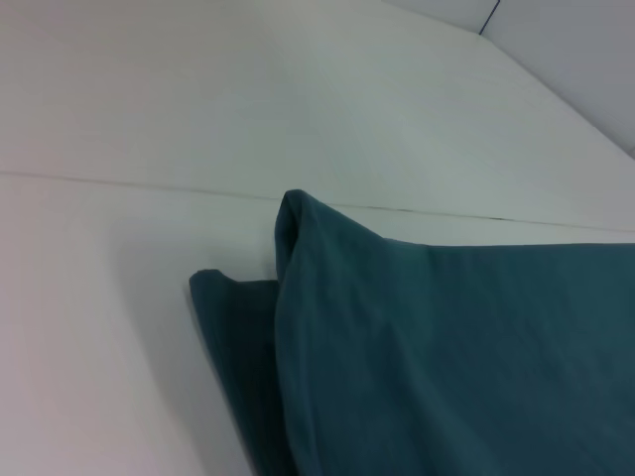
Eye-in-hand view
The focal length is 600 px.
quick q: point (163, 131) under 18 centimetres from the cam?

No.

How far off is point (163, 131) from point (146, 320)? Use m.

0.181 metres.

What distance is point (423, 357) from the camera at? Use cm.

34.2 centimetres.

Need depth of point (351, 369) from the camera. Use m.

0.309 metres.

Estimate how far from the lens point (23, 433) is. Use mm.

223 millimetres.

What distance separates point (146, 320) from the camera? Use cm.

28.7 centimetres.

